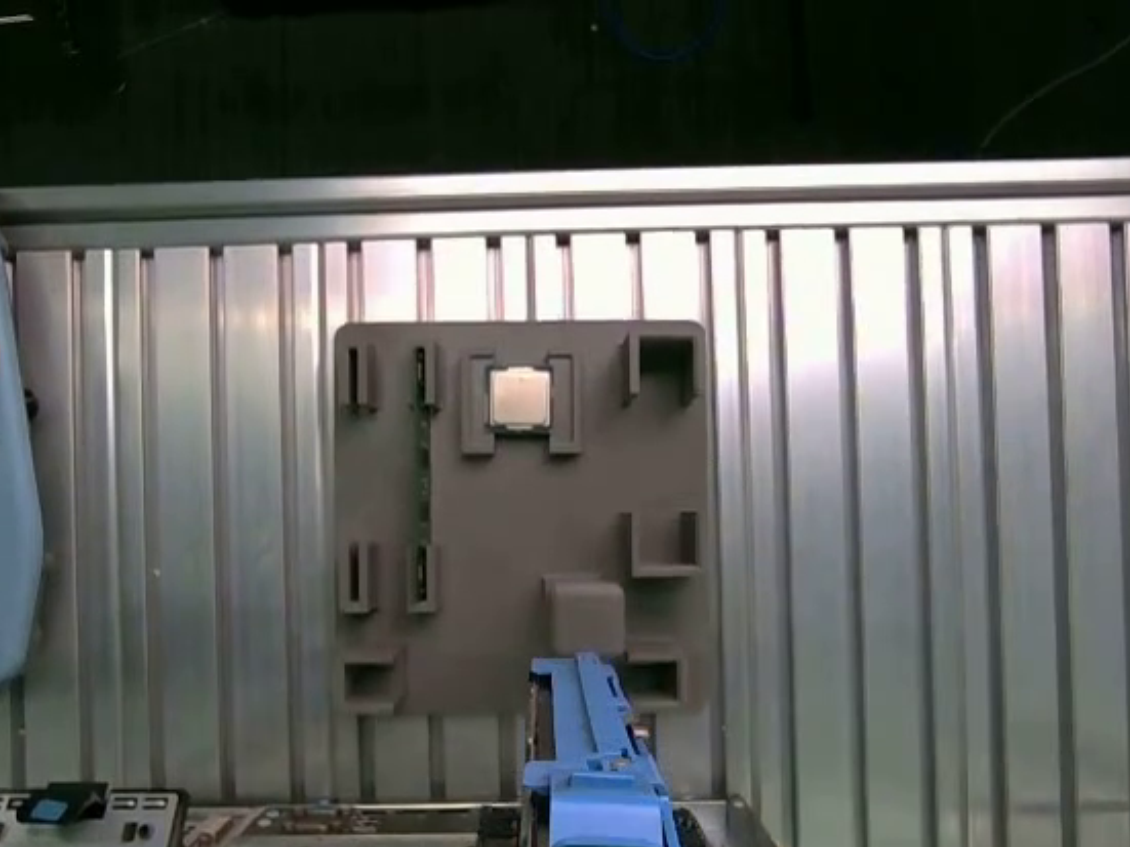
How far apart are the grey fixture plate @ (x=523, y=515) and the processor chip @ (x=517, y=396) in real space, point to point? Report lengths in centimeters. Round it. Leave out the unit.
7

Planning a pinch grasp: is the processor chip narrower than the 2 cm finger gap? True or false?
False.

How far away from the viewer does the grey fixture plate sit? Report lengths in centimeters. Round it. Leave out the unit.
45

